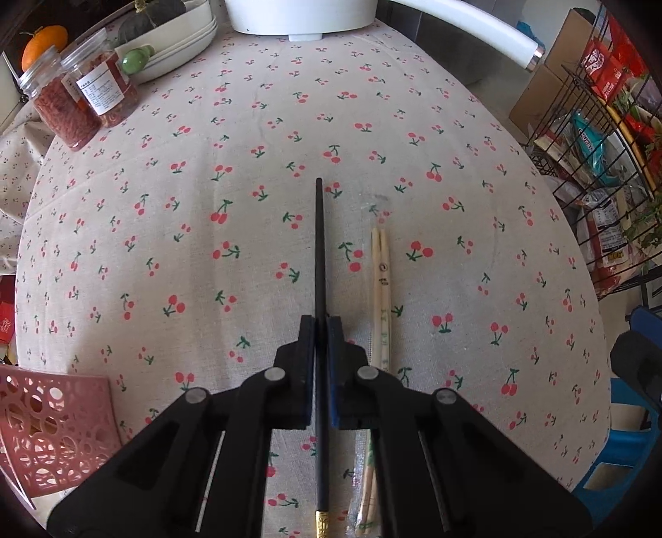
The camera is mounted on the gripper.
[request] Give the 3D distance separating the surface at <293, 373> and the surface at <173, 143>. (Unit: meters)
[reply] Approximately 0.202 m.
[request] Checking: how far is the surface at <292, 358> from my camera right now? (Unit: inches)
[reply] Maybe 3.5 in.
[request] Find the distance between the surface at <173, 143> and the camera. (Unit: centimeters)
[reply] Maybe 17.3 cm.
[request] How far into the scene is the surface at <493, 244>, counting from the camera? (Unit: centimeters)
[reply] Around 14.3 cm.
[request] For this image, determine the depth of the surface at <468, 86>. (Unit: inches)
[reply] Maybe 25.3 in.
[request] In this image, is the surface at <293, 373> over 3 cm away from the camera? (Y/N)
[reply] Y
